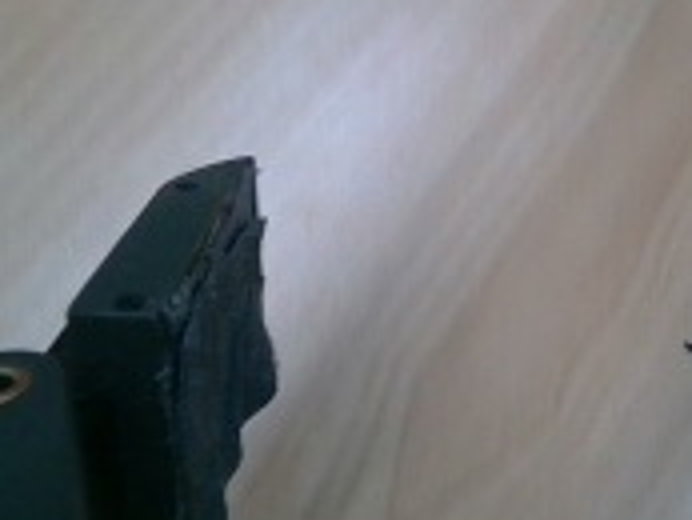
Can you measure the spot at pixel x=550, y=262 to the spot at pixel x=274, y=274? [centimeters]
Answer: roughly 4.8 centimeters
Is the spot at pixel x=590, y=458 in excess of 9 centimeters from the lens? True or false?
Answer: true
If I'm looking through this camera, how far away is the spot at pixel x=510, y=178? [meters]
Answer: roughly 0.157 meters
